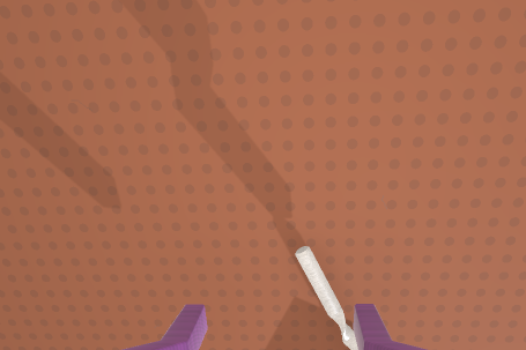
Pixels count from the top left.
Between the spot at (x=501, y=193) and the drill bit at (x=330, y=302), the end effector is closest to the drill bit at (x=330, y=302).
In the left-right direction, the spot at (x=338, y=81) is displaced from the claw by 25 mm right.
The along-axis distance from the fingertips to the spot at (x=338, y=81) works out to 26 mm.
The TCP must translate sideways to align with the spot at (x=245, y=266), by 19 mm left.
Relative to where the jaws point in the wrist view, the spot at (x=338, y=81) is 99 mm up.
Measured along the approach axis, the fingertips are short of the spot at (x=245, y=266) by 24 mm.
